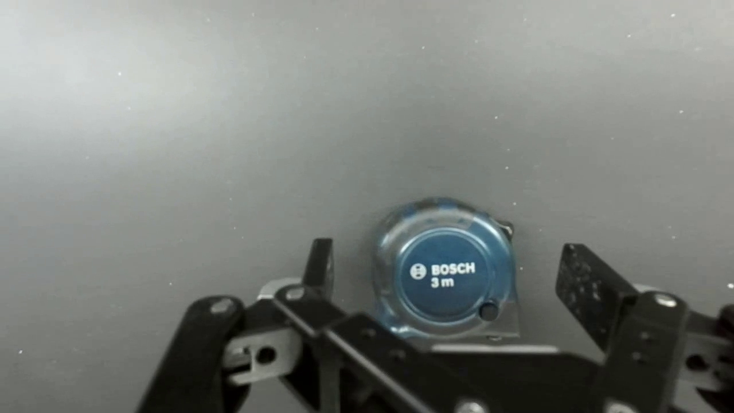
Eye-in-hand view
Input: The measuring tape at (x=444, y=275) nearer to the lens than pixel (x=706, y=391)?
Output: No
